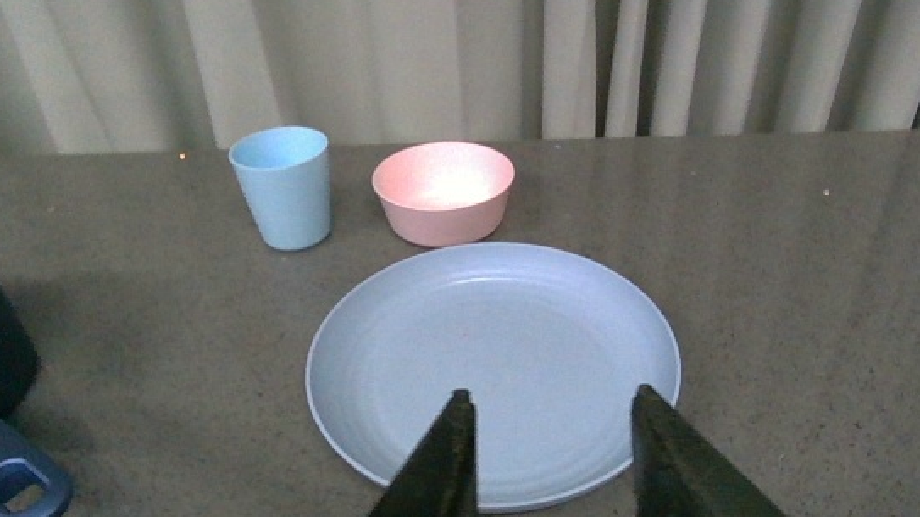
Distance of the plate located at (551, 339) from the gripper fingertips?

35 centimetres

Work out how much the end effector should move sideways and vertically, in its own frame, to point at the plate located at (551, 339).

right: 3 centimetres, down: 20 centimetres

